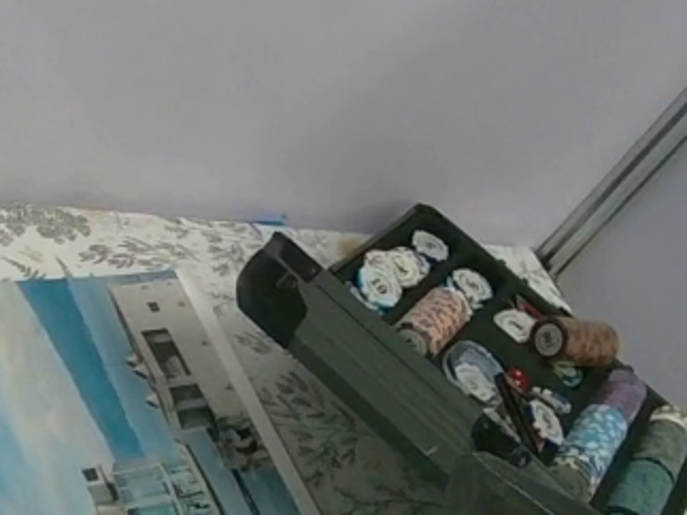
Assess if the point at (220, 128) is at a larger distance from the camera than the point at (252, 486). Reply YES or NO.
Answer: YES
How far would I have to move to get from the point at (32, 241) to the point at (252, 486) in a straight line (cm)?
Answer: 25.0 centimeters
What's the z-distance of the point at (32, 241) from the camera (cm)?
Answer: 67.3 centimeters
If you stretched a string from the point at (322, 24) straight to the point at (147, 43), how long would it be (cm)?
Answer: 13.3 centimeters
Estimate the real-world distance between the point at (488, 288) and the point at (169, 322). [cm]
Answer: 31.0 centimeters
Which one is closer up, the point at (169, 322) or the point at (488, 288)?
Answer: The point at (169, 322)
